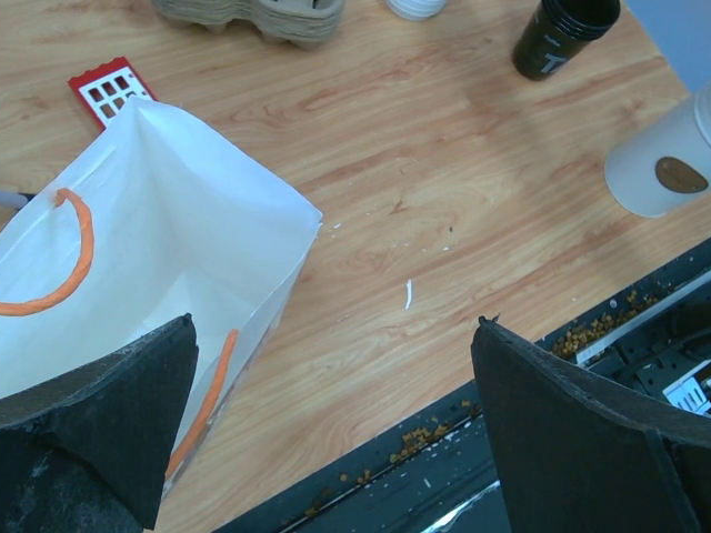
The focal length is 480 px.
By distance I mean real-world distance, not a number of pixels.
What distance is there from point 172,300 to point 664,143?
555 millimetres

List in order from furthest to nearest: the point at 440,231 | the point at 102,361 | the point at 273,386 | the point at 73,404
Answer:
1. the point at 440,231
2. the point at 273,386
3. the point at 102,361
4. the point at 73,404

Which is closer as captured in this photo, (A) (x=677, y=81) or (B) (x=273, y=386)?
(B) (x=273, y=386)

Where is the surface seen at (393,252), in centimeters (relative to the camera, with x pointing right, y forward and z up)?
(4.1, 53.2, 1.5)

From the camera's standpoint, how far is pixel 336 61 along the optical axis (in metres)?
0.590

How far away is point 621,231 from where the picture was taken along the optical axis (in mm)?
614

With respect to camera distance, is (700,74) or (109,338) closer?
(109,338)

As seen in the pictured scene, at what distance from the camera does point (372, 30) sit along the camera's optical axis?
24.29 inches

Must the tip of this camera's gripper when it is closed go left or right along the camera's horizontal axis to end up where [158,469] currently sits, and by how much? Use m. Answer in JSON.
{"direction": "left", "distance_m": 0.042}

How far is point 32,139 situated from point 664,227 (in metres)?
0.751

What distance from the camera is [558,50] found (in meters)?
0.592

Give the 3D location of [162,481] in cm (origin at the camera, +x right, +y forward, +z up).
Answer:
(-4.9, 11.8, -5.4)

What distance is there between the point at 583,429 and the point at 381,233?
456 mm

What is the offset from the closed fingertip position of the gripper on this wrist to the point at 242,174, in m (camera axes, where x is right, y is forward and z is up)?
(-0.050, 0.090, 0.065)

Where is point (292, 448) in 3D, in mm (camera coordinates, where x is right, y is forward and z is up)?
(-60, 450, -172)

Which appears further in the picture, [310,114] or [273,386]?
[310,114]

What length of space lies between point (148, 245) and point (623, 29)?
74.9 cm

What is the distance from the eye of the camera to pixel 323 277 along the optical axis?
1.660 feet

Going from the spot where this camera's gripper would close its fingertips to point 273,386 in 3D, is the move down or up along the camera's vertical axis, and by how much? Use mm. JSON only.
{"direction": "down", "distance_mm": 98}

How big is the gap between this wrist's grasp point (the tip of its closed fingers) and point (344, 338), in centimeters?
34.7

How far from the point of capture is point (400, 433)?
0.483 metres

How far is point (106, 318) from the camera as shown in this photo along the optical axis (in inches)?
13.50

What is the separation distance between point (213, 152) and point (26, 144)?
36.0cm

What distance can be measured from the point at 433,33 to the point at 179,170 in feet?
1.622

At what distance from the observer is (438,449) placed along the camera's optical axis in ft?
1.580

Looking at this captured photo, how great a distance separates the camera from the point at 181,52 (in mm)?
546

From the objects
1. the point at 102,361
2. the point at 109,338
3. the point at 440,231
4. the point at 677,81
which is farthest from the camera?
the point at 677,81
